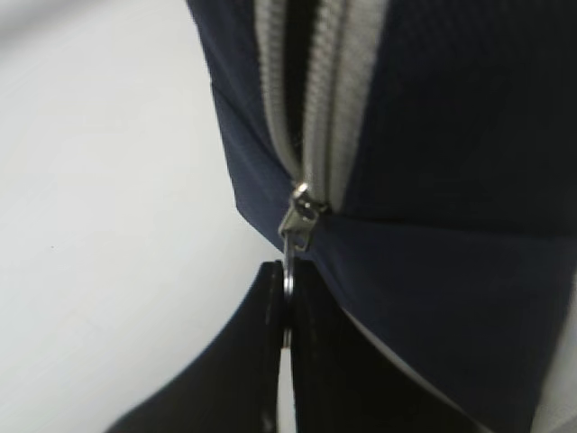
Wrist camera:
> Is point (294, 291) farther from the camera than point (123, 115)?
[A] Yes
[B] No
[B]
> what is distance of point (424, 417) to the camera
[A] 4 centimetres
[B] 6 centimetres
[B]
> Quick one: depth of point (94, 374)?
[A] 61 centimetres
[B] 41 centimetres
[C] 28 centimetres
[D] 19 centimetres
[D]
